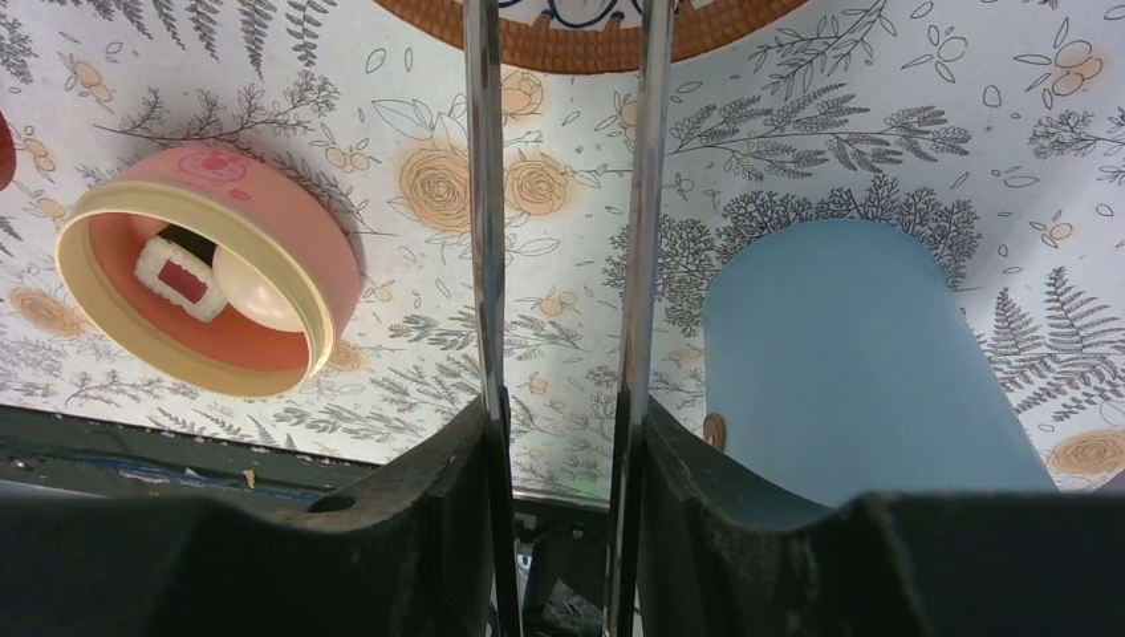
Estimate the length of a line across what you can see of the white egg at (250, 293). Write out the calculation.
True size ≈ 4.4 cm
Opposite edges: (212, 260), (293, 331)
Size in the image = √((293 − 212)² + (331 − 260)²) = 108 px
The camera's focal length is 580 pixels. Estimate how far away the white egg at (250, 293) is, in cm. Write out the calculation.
Distance = focal length × true size / size in the image = 580 × 4.4 / 108 = 23.6 cm
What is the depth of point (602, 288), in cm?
27.6
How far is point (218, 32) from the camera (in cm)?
21.7
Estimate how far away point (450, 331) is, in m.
0.31
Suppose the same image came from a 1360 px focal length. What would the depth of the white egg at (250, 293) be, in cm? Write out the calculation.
Distance = focal length × true size / size in the image = 1360 × 4.4 / 108 = 55.4 cm
